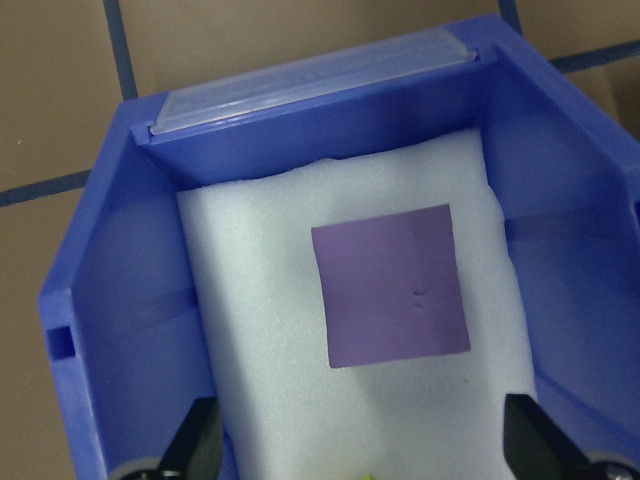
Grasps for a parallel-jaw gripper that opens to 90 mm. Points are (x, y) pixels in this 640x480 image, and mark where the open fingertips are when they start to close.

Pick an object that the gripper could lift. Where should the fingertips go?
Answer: [[302, 292], [468, 271]]

